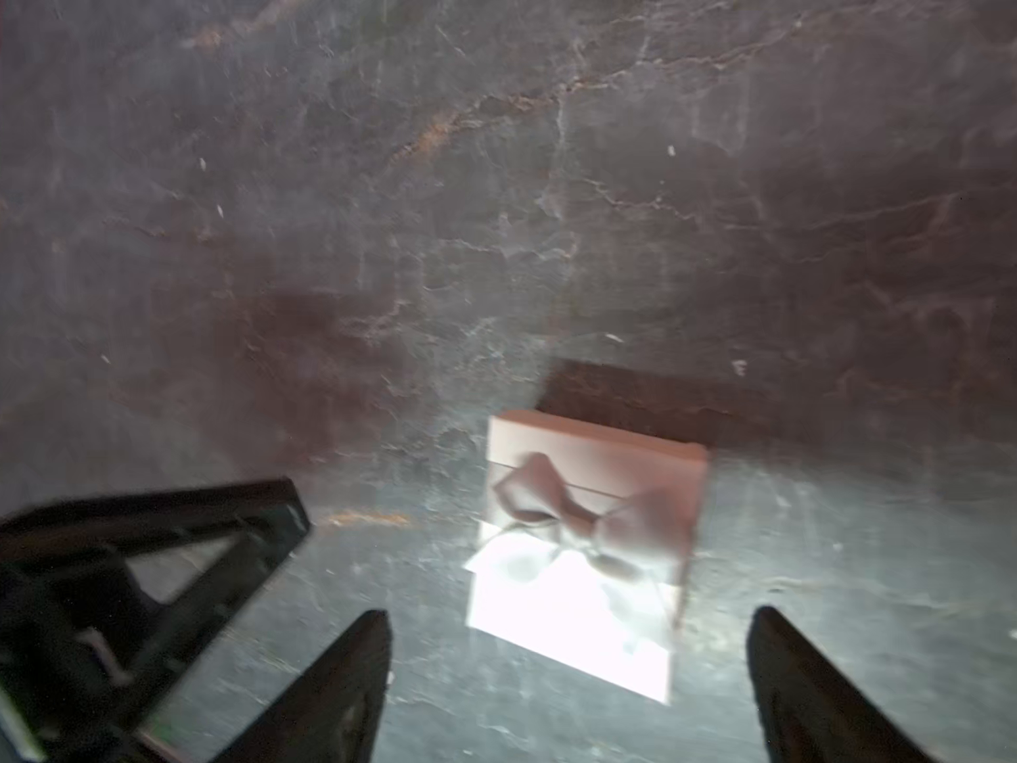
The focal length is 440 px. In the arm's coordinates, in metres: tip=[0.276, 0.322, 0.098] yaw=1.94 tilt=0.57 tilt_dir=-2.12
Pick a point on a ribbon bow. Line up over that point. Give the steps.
Ribbon bow: at (633, 540)
Spot straight below the gripper: (619, 556)
Gap right in the image ≈ 0.004 m
Gap up in the image ≈ 0.005 m
Image right, in the arm's axes = (cos(yaw), sin(yaw)) = (cos(1.94), sin(1.94)) = (-0.361, 0.933)
Image up, in the arm's axes = (-sin(yaw), cos(yaw)) = (-0.933, -0.361)
Move = gap right × image right + gap up × image up = 0.004 × (-0.361, 0.933) + 0.005 × (-0.933, -0.361) = (-0.006, 0.002) m
New position = tip + move = (0.276, 0.322) + (-0.006, 0.002) = (0.270, 0.324) m
Distance to move = √((-0.006)² + 0.002²) = 0.006 m
Already lined up (within 0.02 m)? 0.006 < 0.02, so yes
